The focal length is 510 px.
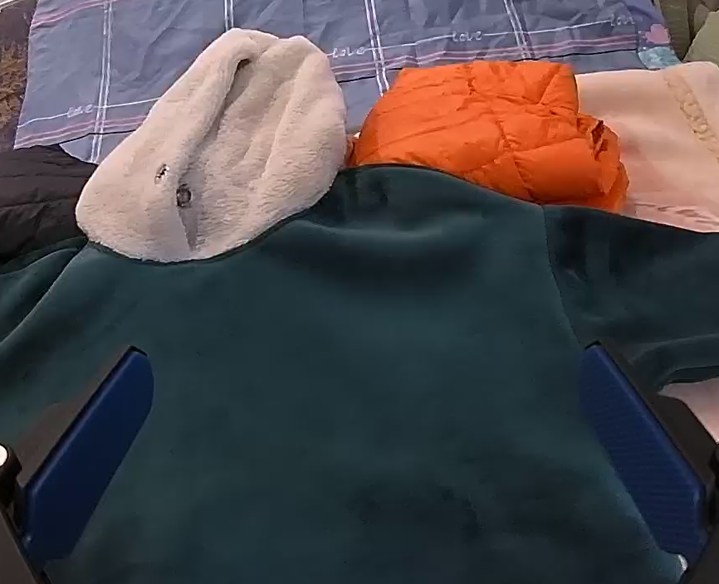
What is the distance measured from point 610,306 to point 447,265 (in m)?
0.11

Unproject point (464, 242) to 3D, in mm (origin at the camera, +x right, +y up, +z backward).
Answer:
(70, 32, -335)

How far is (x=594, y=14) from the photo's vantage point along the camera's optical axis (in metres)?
0.91

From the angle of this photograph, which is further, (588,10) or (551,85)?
(588,10)

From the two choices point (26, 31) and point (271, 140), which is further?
point (26, 31)

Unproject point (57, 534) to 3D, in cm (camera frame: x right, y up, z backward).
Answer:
(-5.1, -4.5, -7.0)

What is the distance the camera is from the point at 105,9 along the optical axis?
96.5 centimetres

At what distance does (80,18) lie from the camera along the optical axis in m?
0.97

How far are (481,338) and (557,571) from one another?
0.470ft

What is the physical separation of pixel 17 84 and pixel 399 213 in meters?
1.19

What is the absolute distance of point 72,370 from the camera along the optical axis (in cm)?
32.1

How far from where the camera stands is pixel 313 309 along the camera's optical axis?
328mm

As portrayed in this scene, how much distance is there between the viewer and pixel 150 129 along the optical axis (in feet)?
1.33

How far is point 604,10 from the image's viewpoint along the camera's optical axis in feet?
2.98

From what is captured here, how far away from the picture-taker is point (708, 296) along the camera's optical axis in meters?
0.28

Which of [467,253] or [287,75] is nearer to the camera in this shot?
[467,253]

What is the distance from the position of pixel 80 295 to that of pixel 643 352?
381 millimetres

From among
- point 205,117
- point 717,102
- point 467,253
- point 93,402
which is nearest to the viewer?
point 93,402

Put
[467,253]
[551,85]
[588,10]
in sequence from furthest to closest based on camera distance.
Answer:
[588,10] → [551,85] → [467,253]

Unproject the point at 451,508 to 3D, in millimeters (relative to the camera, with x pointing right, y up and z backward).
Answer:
(43, -107, -230)

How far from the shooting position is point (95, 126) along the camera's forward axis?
95.8 centimetres

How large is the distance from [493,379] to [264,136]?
0.26 meters

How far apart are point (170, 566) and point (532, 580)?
0.18m
